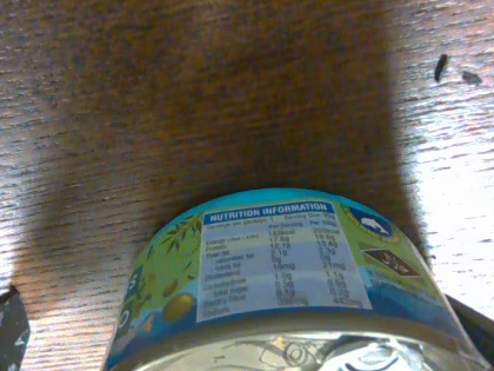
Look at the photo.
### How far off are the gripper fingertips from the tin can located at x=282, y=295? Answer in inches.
1.7 in.

